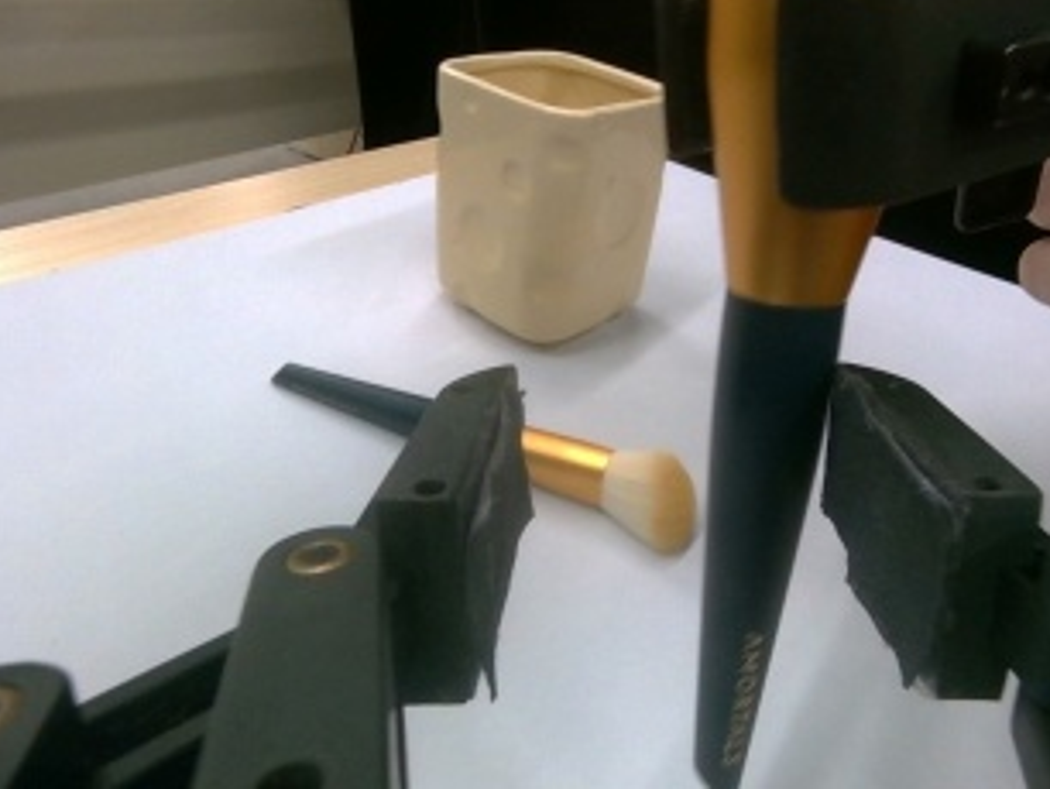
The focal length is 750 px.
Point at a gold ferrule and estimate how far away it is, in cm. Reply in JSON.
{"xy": [564, 461], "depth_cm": 25.3}
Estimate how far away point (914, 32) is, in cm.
7.2
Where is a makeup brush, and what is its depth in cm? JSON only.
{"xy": [626, 481], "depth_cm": 24.3}
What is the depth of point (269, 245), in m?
0.380
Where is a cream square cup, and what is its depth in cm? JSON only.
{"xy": [550, 145], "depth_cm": 27.8}
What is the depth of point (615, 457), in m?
0.249
